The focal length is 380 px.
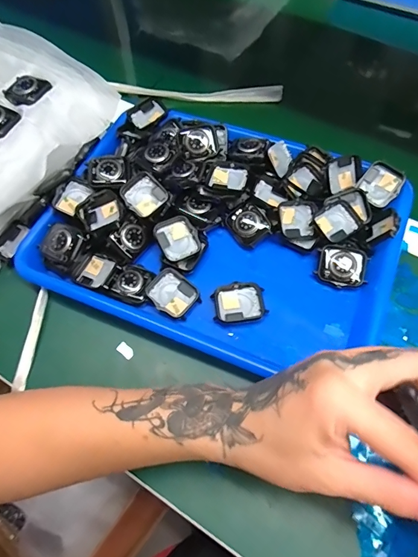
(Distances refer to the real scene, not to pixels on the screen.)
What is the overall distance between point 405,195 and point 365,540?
29.7cm

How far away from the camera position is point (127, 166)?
0.39 m

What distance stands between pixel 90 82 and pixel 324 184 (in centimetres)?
27.0

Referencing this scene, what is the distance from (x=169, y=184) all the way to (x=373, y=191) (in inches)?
8.17

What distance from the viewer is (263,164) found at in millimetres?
392

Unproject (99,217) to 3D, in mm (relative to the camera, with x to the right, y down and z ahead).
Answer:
(-107, -59, 372)

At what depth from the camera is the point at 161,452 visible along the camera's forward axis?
244 mm

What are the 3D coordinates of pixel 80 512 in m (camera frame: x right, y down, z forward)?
(-0.280, 0.509, 0.842)

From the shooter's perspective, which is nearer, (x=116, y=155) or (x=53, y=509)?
(x=116, y=155)

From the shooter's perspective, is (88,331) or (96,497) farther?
(96,497)

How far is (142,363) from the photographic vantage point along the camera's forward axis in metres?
0.34

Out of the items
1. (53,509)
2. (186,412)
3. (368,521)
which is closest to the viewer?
(186,412)

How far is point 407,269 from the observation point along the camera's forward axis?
0.36 m

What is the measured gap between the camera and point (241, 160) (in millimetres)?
391

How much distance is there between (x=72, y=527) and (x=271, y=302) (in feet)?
2.59

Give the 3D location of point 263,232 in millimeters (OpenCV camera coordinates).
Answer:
(54, -45, 373)

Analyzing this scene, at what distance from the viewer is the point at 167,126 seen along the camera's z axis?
41.5 cm

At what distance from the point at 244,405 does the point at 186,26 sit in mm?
883

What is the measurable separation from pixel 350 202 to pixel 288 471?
26.8cm

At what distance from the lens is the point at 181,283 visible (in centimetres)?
36.0

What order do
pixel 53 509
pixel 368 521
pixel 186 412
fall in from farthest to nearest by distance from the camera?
pixel 53 509 > pixel 368 521 > pixel 186 412

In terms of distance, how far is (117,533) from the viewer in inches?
28.92

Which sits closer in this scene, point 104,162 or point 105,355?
point 105,355
